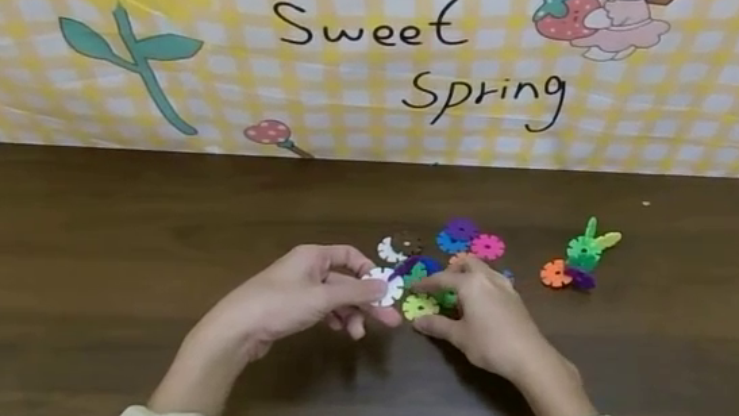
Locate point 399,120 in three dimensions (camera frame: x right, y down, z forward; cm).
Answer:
(3.1, -9.9, 66.2)

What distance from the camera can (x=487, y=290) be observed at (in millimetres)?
523

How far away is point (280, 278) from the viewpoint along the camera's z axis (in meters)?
0.480

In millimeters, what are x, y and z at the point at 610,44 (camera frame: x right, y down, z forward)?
(217, -163, 562)

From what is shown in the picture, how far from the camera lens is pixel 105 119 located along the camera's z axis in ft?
2.331

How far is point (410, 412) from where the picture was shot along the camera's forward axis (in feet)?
1.760

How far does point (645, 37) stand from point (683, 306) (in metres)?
0.277

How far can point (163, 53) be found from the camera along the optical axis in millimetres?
625

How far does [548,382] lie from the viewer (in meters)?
0.465

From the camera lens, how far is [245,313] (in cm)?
44.6

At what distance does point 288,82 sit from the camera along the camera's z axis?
617 millimetres

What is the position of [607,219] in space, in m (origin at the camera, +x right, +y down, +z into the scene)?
(0.249, 0.013, 0.669)

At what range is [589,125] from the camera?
0.646m
